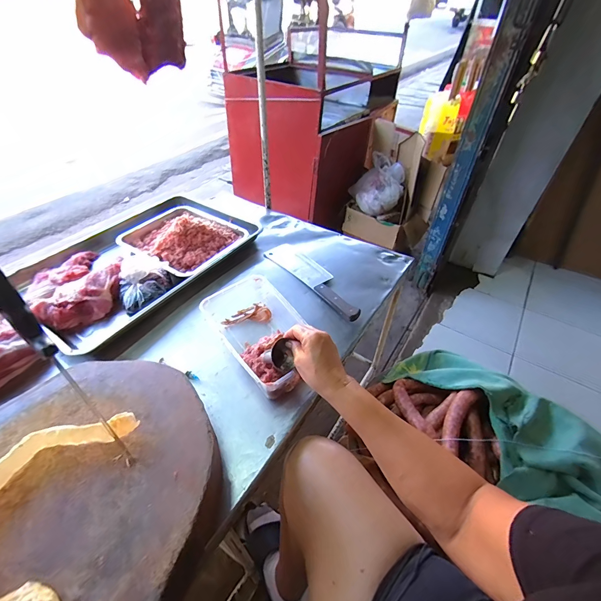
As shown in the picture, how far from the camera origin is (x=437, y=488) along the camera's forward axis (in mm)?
382

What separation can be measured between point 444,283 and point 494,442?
1.265 meters

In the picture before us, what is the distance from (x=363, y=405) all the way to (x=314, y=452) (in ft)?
0.556

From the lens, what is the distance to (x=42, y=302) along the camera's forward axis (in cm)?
66.0

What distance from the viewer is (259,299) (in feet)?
2.430

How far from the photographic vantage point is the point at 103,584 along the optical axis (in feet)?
1.069

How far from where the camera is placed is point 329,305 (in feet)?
2.438

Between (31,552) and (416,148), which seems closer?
(31,552)

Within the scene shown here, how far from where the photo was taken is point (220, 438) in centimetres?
54.1

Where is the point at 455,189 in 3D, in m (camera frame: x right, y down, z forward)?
(0.678, -0.483, 1.380)

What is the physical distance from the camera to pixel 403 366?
2.661 ft

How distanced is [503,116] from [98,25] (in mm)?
1258

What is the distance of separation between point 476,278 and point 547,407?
1390 millimetres

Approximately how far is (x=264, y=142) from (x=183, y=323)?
2.041 ft

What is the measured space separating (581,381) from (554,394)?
11.7 centimetres

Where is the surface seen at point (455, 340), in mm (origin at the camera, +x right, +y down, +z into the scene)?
(761, 196, 1554)

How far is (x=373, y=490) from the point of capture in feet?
1.666

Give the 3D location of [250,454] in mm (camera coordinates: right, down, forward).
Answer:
(-81, 253, 519)

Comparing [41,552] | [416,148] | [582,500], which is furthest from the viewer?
[416,148]

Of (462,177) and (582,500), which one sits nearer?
(582,500)

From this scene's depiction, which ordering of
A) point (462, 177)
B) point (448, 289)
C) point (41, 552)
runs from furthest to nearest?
point (448, 289)
point (462, 177)
point (41, 552)

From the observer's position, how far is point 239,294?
28.57 inches

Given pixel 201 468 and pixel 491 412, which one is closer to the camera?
pixel 201 468
